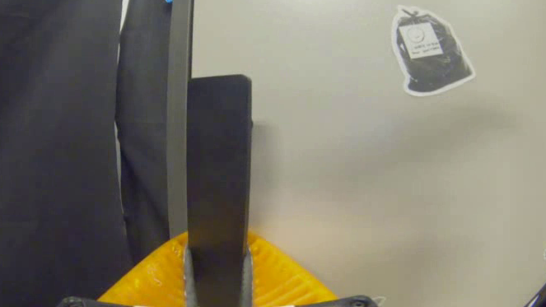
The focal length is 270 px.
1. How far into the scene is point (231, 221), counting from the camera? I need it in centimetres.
11.7 centimetres
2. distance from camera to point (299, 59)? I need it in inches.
5.2 inches
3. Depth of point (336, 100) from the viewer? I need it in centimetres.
13.0 centimetres
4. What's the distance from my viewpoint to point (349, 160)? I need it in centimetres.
13.1 centimetres
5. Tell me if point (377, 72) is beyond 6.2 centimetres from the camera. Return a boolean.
True
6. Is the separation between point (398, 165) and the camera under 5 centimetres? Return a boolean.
False
